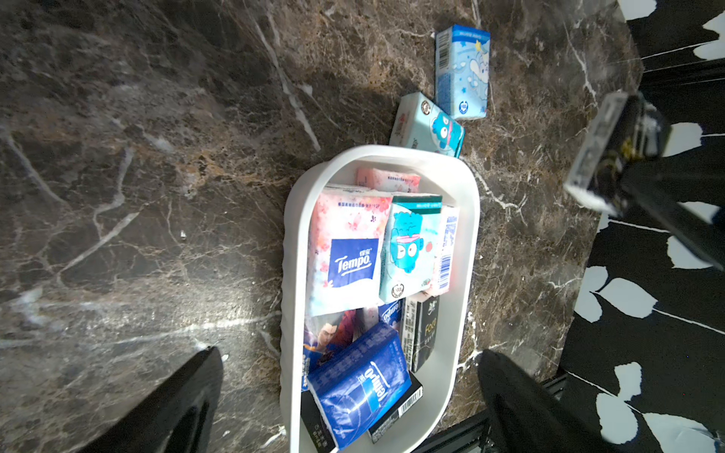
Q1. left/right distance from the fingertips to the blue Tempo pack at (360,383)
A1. right: 0.3 cm

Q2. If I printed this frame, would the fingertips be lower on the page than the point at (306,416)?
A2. no

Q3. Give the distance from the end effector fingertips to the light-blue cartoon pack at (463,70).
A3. 24.3 cm

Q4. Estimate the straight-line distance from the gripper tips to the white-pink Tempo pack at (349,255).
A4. 6.7 cm

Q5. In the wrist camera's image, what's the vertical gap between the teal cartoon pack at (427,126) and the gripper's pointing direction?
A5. up: 5.7 cm

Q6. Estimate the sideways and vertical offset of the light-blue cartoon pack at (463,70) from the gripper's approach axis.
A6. right: 9.8 cm, then up: 9.7 cm

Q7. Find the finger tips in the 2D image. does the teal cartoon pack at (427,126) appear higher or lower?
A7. higher

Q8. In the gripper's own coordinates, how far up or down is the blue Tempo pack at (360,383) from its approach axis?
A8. down: 9.2 cm

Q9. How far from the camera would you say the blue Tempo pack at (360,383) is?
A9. 18.2 cm

